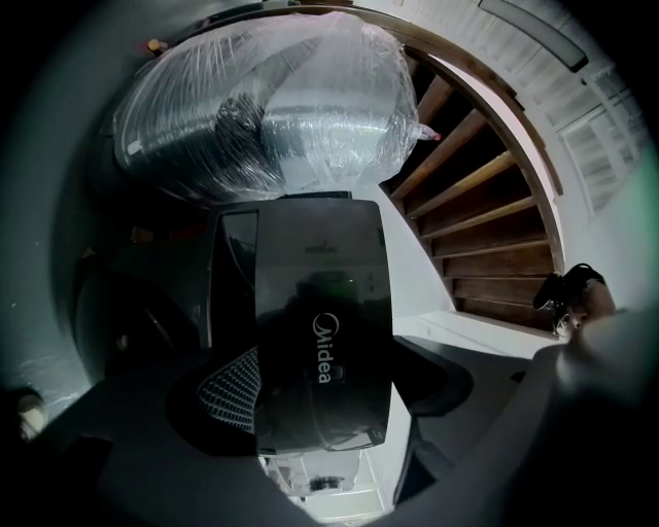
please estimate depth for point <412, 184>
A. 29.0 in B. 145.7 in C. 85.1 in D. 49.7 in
D
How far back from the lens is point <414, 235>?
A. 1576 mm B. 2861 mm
A
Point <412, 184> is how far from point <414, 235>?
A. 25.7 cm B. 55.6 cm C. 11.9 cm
B
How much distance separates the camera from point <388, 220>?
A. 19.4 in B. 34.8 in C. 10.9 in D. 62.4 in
D
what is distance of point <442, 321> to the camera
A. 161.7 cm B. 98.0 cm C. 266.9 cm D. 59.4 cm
A
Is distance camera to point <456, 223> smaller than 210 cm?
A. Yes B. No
A
